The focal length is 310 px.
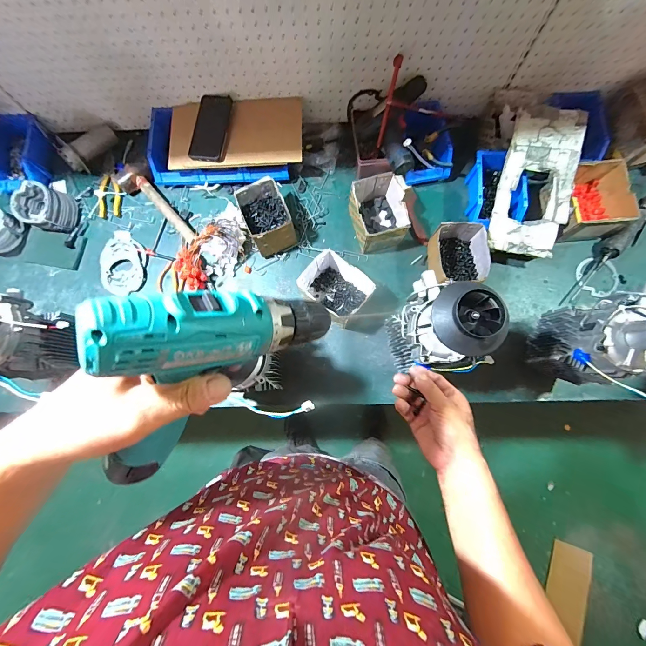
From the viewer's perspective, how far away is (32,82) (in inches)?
28.70

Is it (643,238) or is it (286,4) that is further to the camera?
(643,238)

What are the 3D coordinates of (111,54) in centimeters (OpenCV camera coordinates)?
(-45.3, -57.7, 67.6)

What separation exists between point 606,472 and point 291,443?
1281mm

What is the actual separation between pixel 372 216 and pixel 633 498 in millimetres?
1567

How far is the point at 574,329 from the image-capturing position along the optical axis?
587 millimetres

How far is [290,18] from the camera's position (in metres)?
0.609

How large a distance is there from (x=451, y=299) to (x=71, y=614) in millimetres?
467

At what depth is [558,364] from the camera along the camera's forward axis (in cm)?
60.9

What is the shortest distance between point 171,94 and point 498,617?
1.107 meters

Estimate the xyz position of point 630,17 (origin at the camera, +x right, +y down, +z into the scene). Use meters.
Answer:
(0.602, -0.599, 0.617)

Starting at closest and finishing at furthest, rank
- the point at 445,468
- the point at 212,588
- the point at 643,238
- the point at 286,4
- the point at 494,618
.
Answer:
the point at 212,588
the point at 494,618
the point at 445,468
the point at 286,4
the point at 643,238

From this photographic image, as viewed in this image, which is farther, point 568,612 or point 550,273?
point 568,612

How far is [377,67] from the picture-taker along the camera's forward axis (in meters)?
0.707

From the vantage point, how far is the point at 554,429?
4.397 feet

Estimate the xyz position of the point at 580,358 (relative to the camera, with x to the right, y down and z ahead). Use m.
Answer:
(0.456, 0.062, 0.557)

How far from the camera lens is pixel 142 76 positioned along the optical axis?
0.729 m

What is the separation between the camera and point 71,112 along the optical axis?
816 mm

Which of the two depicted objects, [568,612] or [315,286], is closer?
[315,286]

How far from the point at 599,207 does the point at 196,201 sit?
3.311 feet

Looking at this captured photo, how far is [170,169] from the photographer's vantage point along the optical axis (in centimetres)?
76.5

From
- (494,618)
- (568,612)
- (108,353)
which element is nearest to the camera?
(108,353)

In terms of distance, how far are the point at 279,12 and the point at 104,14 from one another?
328 millimetres
